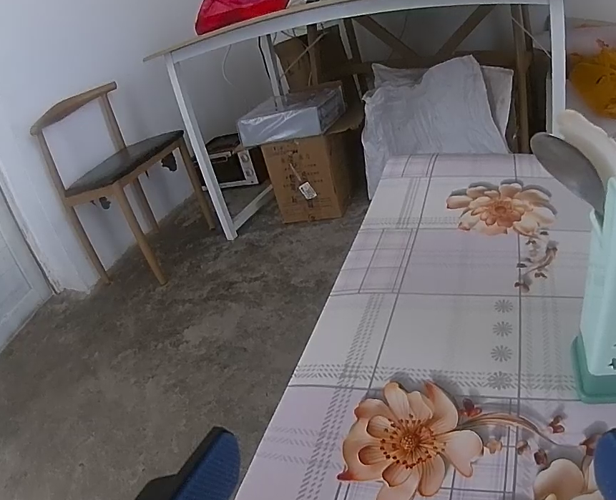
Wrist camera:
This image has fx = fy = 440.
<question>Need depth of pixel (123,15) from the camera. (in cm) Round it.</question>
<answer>165 centimetres</answer>
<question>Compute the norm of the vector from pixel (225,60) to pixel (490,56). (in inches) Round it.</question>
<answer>52 inches</answer>
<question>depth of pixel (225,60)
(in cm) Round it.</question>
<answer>215 centimetres</answer>
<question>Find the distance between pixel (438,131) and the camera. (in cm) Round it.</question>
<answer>141 centimetres</answer>
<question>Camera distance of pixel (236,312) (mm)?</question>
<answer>1212 millimetres</answer>
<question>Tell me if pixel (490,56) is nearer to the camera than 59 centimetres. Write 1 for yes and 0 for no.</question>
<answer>0</answer>
